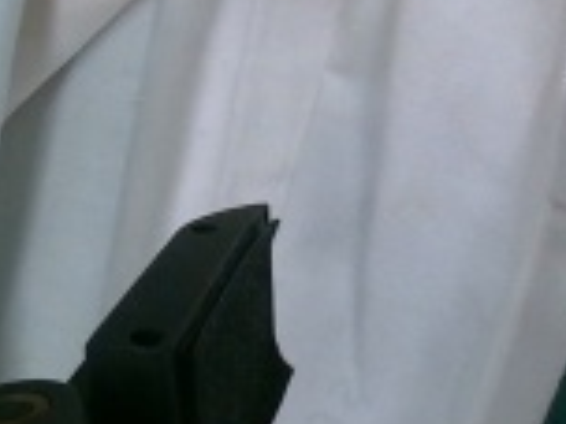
Find out if the point at pixel 422,195 is farther than 20 inches from the camera No
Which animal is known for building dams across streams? The beaver is known for building dams across streams.
Which is nearer in depth, the surface at 564,299 or the surface at 109,399? The surface at 109,399
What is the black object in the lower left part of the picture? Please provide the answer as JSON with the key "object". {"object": "gripper finger"}
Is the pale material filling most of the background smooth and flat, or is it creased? The pale material is creased, with several folds running through it.
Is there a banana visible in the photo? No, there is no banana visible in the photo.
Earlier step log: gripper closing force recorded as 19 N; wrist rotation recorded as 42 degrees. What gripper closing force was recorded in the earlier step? The recorded gripper closing force was 19 N.
